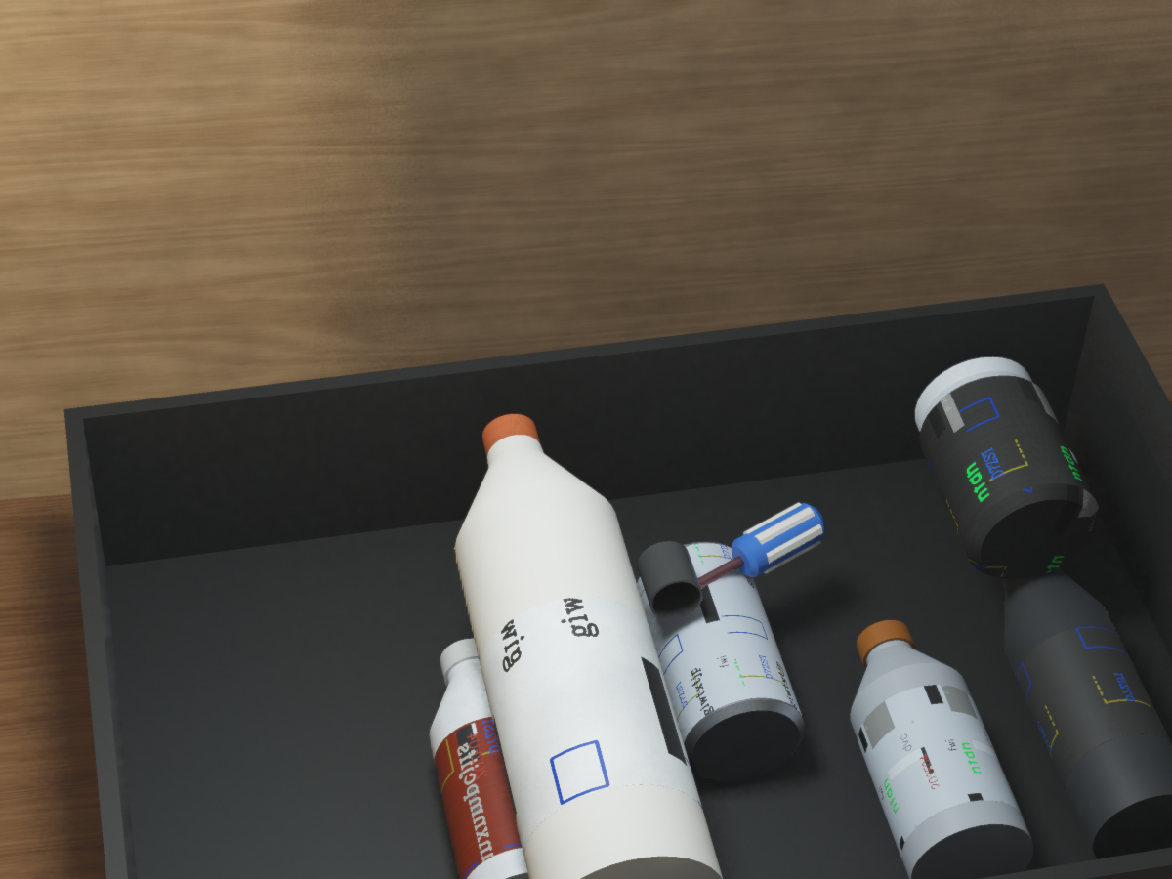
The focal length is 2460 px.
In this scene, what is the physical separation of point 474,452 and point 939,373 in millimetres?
278

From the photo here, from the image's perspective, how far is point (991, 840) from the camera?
1.226 metres

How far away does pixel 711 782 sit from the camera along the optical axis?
1.311 meters

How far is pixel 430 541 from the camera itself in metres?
1.432

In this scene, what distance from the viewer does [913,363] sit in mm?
1436

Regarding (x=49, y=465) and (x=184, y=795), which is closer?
(x=184, y=795)

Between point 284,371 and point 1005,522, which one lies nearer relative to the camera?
point 1005,522

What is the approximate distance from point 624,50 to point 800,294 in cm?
27.7

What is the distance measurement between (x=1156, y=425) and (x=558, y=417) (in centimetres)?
33.5

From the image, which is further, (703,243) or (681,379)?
(703,243)

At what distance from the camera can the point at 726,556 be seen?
1345mm

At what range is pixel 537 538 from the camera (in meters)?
1.241

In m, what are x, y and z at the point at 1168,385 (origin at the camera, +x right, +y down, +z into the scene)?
(0.476, -0.044, 2.008)

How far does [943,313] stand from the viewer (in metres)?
1.414

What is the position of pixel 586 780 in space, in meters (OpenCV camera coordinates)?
(0.000, 0.159, 1.142)

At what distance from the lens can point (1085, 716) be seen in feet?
4.200

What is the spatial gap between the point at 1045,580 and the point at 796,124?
520 millimetres

